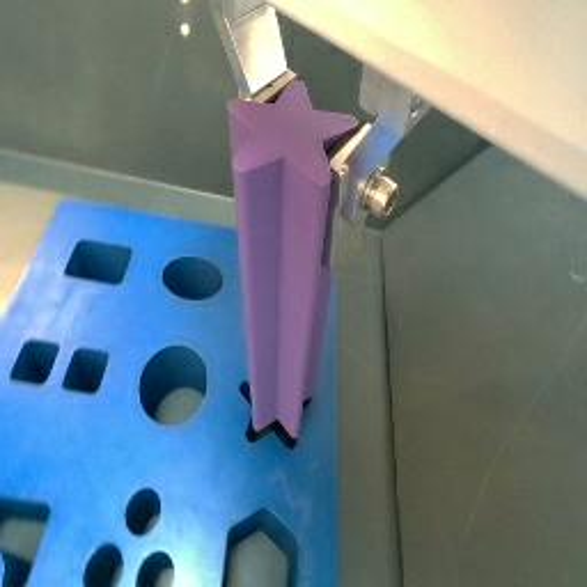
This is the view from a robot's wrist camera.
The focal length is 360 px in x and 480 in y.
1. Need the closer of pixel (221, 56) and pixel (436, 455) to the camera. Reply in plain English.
Should be pixel (436, 455).
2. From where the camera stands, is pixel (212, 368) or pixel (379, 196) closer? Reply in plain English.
Pixel (379, 196), by the look of it.
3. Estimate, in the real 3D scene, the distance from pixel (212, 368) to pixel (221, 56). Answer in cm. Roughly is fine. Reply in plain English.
Around 22 cm.
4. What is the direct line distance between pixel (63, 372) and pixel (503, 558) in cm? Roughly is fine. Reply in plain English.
Just about 28 cm.
